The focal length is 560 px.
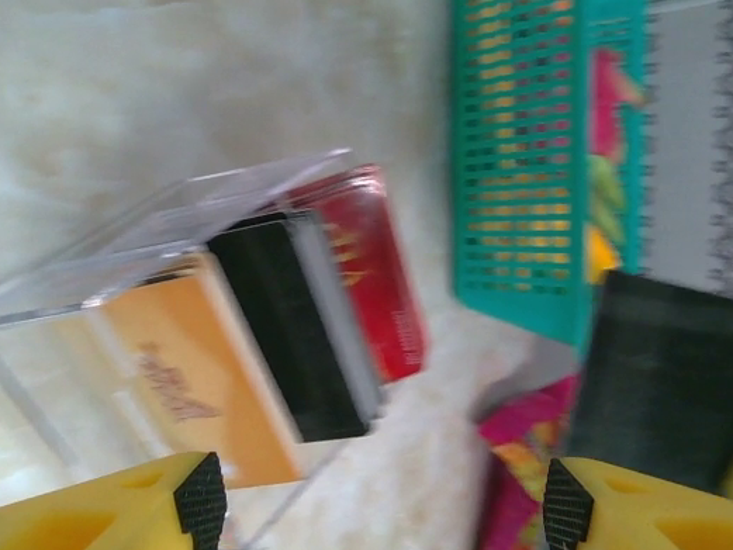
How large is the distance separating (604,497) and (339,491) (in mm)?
257

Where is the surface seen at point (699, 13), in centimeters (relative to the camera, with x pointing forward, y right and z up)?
(59.6, 36.7, 28.8)

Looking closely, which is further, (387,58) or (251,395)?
(387,58)

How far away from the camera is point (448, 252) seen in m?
0.42

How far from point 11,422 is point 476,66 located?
35.1cm

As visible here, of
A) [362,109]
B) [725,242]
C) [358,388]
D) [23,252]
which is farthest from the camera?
[725,242]

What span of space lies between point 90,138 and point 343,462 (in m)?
0.21

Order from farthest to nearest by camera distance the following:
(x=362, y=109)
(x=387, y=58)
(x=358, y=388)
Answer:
(x=387, y=58)
(x=362, y=109)
(x=358, y=388)

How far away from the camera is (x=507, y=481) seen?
1.587 feet

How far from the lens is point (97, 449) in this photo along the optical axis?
0.19 meters

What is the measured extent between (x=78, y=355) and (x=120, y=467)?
1.76 inches

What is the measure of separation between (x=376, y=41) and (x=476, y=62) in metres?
0.10

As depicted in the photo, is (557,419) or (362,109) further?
(557,419)

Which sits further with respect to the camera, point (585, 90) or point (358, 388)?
point (585, 90)

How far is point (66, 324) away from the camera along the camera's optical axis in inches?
6.94

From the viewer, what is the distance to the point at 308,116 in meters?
0.28

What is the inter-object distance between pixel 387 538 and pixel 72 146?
0.29 metres

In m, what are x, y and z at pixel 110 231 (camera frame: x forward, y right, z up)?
(0.191, -0.088, 0.015)

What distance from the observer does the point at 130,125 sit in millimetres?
196

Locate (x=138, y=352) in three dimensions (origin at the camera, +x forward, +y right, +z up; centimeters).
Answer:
(17.4, -7.1, -2.4)

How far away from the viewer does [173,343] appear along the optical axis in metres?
0.17

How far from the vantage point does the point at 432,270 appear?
15.67 inches

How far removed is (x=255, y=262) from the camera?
17.0cm
